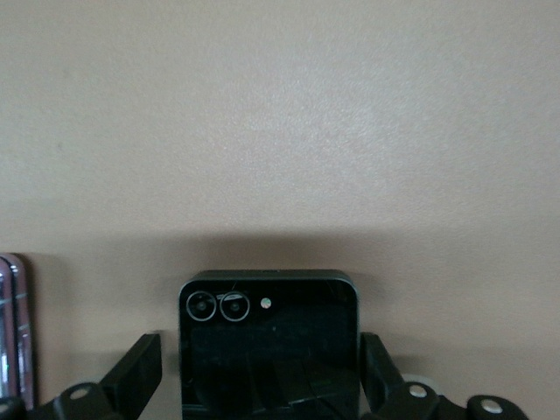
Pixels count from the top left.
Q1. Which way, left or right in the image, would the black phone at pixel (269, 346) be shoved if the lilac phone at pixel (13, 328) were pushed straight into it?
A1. Right

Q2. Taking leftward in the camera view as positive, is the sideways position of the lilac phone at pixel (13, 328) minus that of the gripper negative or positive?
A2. Positive

